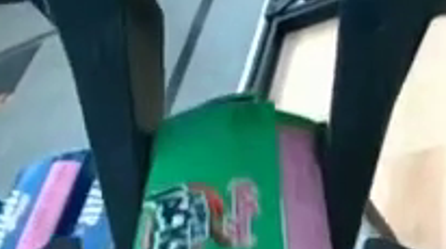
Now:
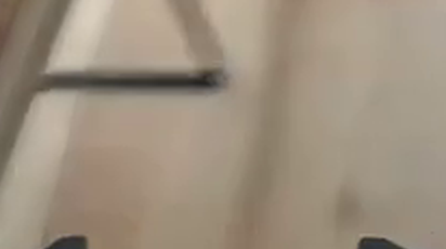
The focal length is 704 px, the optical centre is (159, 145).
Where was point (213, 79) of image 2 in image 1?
out of view
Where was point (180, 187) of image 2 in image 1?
out of view
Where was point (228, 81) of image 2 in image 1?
out of view
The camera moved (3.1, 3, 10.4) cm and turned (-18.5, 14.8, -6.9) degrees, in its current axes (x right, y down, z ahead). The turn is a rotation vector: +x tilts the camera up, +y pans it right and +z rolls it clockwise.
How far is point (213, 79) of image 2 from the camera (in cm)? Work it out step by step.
In image 1: out of view, so can't triangulate
Depth ~ 36.4 cm
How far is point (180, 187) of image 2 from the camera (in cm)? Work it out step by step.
In image 1: out of view, so can't triangulate
Depth ~ 33.7 cm
